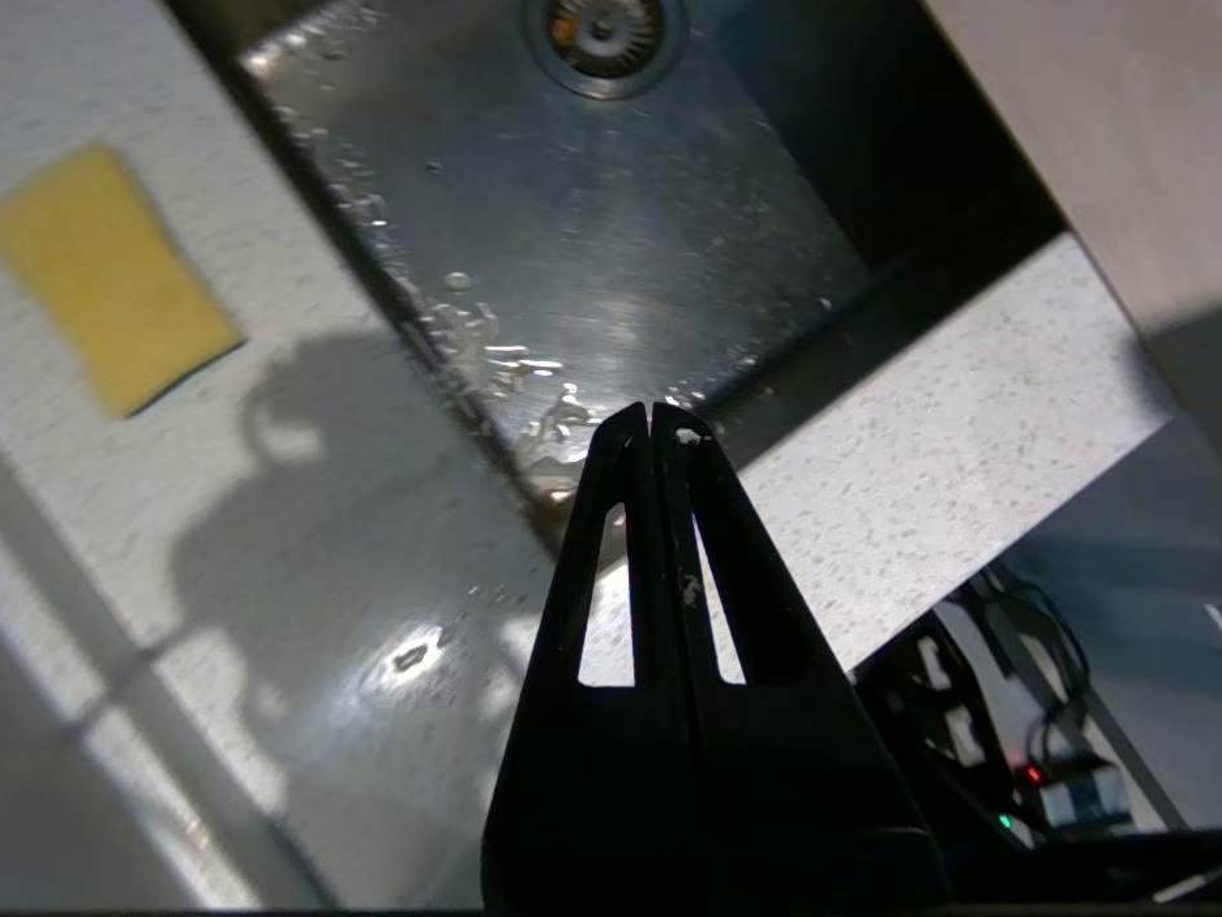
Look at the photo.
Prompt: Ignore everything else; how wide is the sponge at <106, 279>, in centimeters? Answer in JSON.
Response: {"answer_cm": 5.8}

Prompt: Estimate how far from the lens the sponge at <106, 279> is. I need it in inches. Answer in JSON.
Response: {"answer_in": 13.4}

